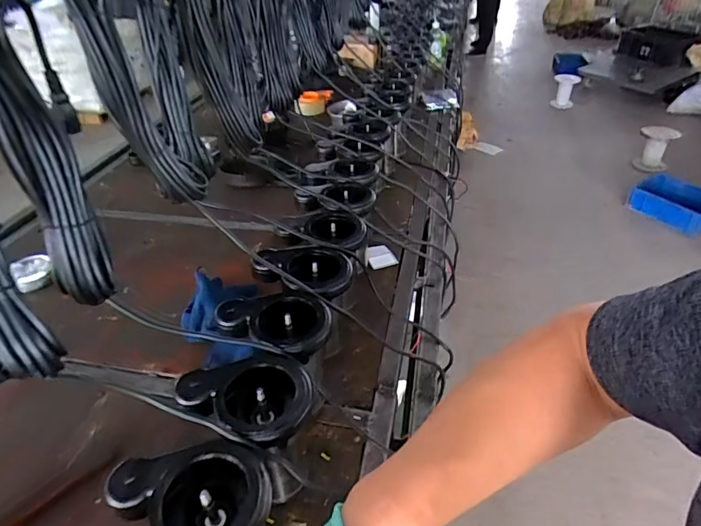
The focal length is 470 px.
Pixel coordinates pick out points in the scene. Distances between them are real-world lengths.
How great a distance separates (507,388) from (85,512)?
0.593 meters

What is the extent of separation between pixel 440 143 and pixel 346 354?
3.060 ft

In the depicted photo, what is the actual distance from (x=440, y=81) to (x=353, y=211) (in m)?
1.340

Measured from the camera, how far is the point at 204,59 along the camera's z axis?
0.713 m

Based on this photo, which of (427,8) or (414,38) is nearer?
(414,38)

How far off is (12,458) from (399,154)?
3.670 feet

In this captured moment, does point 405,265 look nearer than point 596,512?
Yes

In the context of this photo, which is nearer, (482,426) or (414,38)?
(482,426)

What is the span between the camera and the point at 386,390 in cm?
78.1

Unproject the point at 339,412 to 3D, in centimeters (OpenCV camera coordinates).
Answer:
(-1.7, 23.7, 74.1)

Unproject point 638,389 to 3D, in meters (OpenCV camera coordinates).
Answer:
(0.197, 0.086, 0.323)

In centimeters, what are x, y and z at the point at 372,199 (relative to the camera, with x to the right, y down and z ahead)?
(4.3, -12.6, 92.9)

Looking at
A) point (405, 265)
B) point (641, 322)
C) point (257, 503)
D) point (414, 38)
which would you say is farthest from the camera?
point (414, 38)

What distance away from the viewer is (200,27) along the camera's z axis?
0.696m

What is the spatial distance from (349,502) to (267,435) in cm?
21.7

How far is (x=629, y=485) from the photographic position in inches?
51.14

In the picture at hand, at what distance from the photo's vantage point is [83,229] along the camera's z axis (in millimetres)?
491

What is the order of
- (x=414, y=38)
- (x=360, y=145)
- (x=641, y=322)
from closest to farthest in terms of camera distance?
(x=641, y=322) < (x=360, y=145) < (x=414, y=38)

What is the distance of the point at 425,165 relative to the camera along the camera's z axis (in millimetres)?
1391

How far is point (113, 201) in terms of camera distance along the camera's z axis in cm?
138.7

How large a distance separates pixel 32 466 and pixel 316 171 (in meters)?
0.719

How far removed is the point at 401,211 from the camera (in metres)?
1.308

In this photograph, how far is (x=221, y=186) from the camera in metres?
1.320
